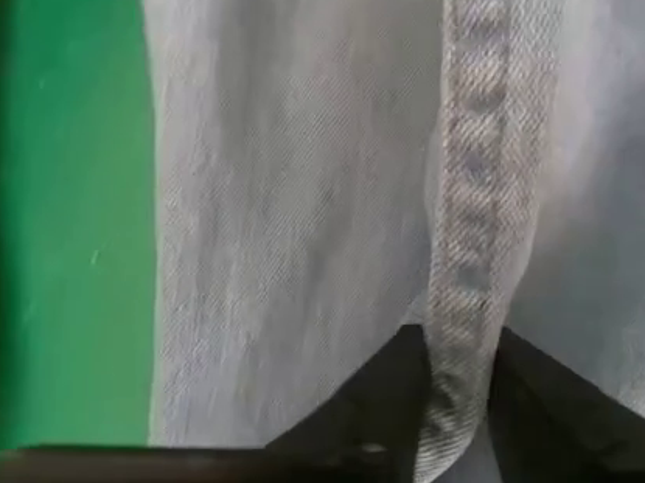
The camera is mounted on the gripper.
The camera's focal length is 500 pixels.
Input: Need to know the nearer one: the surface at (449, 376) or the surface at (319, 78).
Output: surface at (449, 376)
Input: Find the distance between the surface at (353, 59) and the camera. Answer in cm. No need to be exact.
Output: 13
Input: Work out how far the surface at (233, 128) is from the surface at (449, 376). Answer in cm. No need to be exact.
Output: 9
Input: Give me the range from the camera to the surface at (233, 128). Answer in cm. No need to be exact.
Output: 14
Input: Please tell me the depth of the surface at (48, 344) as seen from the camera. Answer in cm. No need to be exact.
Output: 15
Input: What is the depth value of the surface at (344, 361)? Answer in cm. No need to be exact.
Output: 14
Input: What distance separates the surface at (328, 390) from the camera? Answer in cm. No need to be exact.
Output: 14
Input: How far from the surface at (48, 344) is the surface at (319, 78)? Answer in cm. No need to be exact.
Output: 10
